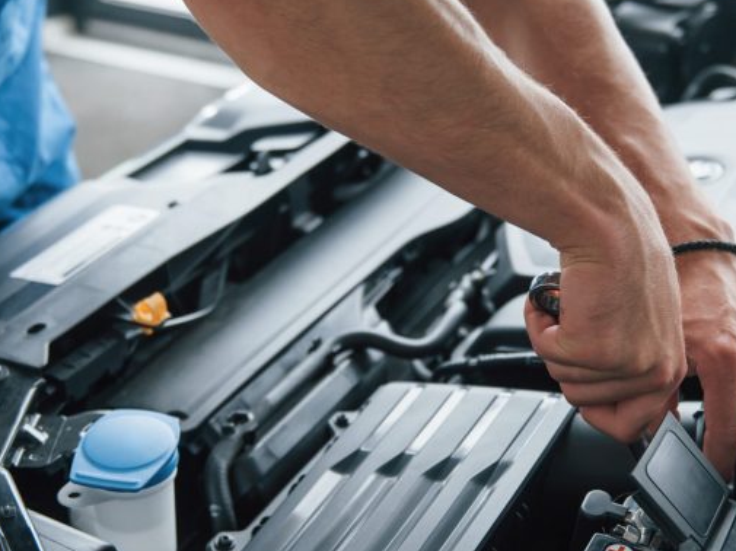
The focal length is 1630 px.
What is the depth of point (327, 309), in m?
1.286
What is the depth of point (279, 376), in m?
1.215
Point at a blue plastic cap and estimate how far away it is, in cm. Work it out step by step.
Location: (127, 451)
Opposite edges: (69, 470), (178, 435)
Apparent size = √((178 − 69)² + (470 − 435)²) = 114 px
Physical size ≈ 7.0 cm
Depth = focal length × physical size ÷ apparent size = 1630 × 7.0 ÷ 114 = 100.1 cm
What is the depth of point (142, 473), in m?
0.988
